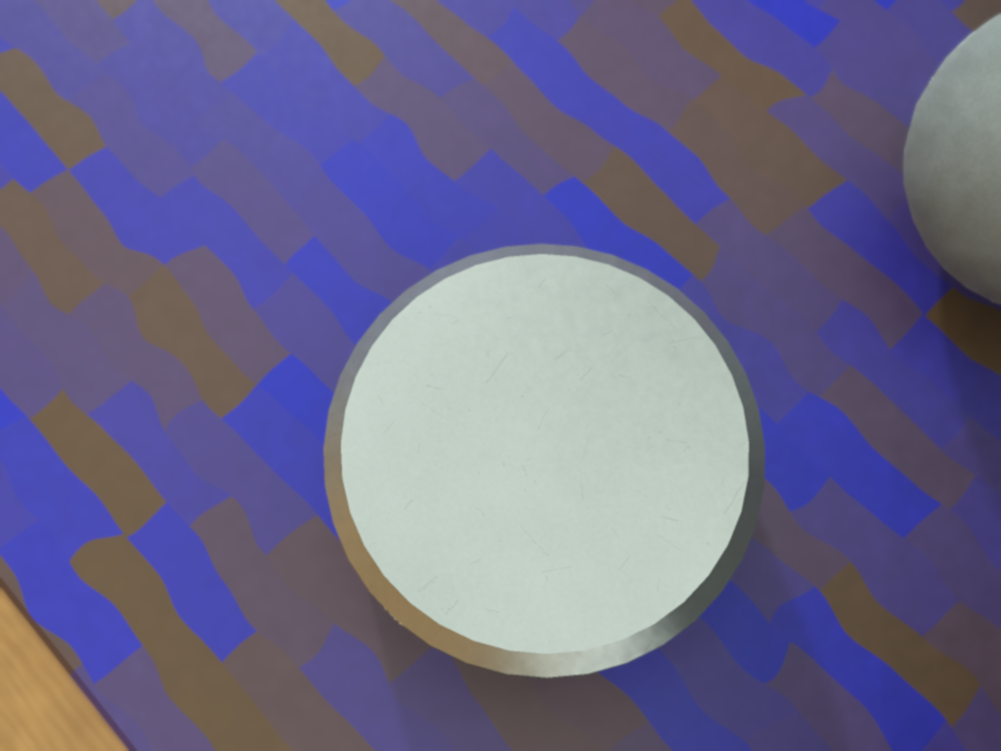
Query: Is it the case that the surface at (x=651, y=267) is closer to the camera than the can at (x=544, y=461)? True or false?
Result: false
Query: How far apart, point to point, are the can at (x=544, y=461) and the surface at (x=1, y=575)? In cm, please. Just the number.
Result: 12.3
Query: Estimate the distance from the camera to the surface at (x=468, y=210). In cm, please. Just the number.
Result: 24.5
